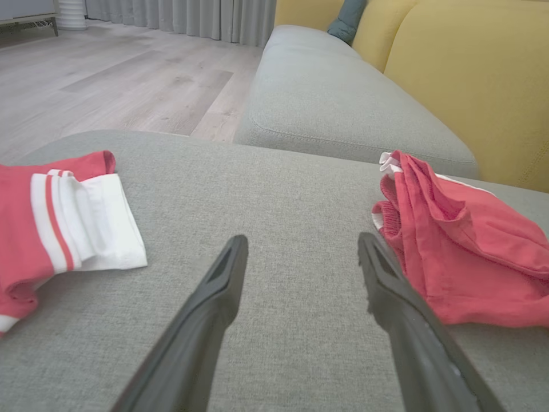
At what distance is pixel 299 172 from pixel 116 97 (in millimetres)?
1484

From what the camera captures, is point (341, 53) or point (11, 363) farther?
point (341, 53)

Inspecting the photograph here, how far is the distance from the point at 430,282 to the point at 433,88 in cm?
97.2

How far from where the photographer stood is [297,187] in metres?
0.312

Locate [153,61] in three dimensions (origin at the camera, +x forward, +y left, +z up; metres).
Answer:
(2.148, 0.878, 1.055)

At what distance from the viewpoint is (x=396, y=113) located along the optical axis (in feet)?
2.181

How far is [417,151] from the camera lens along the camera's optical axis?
572mm

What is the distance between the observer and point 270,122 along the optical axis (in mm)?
581

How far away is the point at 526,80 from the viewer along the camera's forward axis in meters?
0.549

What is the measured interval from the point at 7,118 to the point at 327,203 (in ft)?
4.790

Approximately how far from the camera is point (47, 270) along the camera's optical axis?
0.165 meters

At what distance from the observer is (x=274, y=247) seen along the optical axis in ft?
0.762

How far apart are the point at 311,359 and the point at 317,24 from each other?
2780 millimetres

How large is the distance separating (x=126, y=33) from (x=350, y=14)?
85.38 inches

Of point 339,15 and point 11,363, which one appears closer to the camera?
point 11,363

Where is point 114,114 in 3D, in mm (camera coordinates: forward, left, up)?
(1314, 707, 405)

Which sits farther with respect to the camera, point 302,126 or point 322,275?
point 302,126

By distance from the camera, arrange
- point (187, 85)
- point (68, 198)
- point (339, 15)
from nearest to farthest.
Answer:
point (68, 198) → point (187, 85) → point (339, 15)

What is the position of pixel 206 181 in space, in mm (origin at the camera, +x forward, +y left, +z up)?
(307, 71, 26)

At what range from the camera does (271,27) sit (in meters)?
3.272

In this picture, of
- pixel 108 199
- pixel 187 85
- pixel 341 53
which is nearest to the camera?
pixel 108 199

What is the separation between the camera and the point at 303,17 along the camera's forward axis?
2.402 meters

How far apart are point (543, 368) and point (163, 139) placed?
1.492ft
